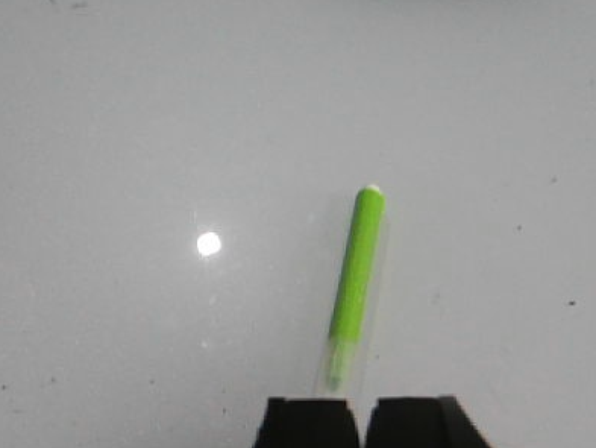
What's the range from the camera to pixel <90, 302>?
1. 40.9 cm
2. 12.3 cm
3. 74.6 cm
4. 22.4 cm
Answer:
1
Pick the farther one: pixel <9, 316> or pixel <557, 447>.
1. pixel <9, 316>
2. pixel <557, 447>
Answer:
1
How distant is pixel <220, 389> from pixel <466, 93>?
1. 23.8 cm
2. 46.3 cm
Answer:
1
